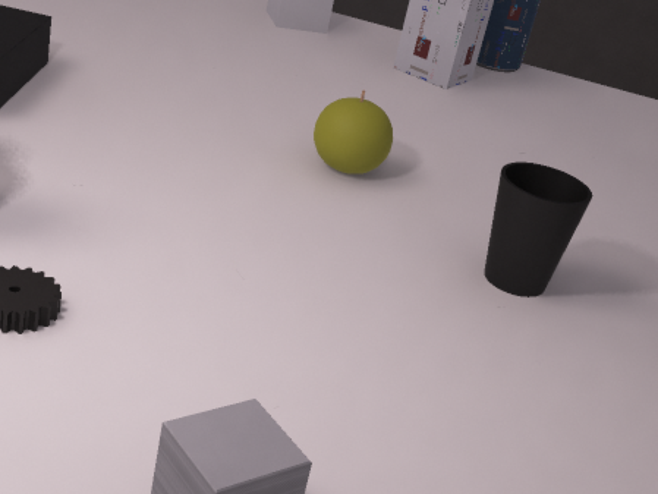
[request] Which sits in front relative to the camera, the gear @ (x=12, y=299) or the cup @ (x=532, y=226)?
[reply] gear
[request] Find the distance between point (x=578, y=327) and the camera. Report lengths in centimetres. No need to be exact. Leave out the unit.
[reply] 71
[request] I'd like the distance from the camera to point (x=279, y=15). Report lengths in centimetres. No need to be exact. Leave out the unit.
[reply] 120
